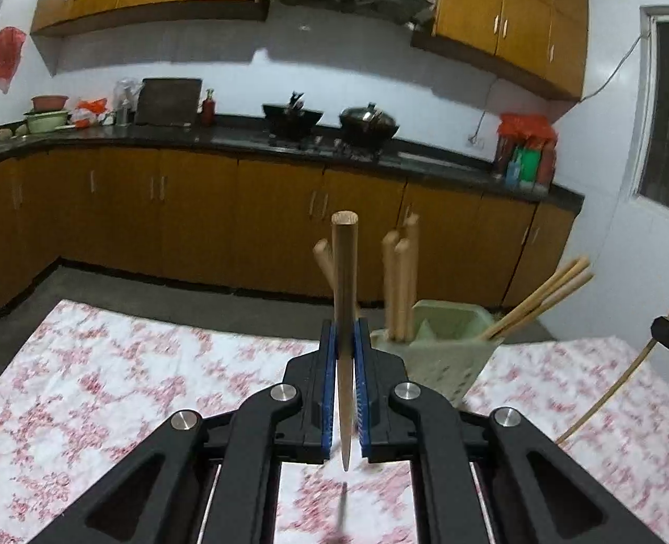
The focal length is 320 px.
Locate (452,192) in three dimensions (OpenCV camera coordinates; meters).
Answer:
(0.569, -0.380, 1.453)

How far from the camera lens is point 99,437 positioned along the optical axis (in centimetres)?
24.3

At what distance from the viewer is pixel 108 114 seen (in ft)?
4.925

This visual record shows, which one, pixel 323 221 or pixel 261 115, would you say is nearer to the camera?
pixel 323 221

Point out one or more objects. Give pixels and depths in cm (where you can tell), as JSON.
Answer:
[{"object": "pale green perforated holder", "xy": [443, 347], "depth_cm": 28.6}, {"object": "wooden chopstick", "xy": [344, 274], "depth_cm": 10.1}, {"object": "dark counter", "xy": [241, 135]}]

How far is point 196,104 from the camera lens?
1.597 meters

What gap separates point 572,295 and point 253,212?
1.887 meters

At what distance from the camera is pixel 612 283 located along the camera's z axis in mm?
1281

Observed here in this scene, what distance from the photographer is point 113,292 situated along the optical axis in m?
1.413

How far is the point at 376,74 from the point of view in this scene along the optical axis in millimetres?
1662

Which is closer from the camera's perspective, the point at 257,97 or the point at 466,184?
the point at 466,184

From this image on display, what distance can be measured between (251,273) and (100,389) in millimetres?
1282

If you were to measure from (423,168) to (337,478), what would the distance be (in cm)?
150.1

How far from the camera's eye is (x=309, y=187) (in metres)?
1.388

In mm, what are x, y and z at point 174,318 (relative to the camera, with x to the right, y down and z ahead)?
(-750, 229, 1373)

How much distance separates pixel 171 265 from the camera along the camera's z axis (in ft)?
4.937

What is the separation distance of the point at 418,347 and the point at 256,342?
254 mm
